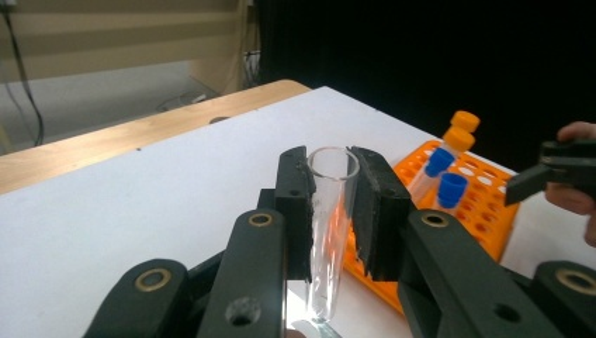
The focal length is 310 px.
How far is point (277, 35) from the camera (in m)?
1.391
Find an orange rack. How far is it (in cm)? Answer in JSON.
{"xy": [482, 214], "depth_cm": 30.1}
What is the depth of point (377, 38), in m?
1.159
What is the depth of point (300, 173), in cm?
8.9
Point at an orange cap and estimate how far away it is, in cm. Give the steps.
Pixel: (460, 140)
Edges: (448, 131), (470, 146)
Size in pixels = sqrt((470 - 448)**2 + (146 - 131)**2) = 27 px
True size ~ 2.0 cm
Depth = focal length * true size / size in pixels = 310 * 2.0 / 27 = 23.0 cm
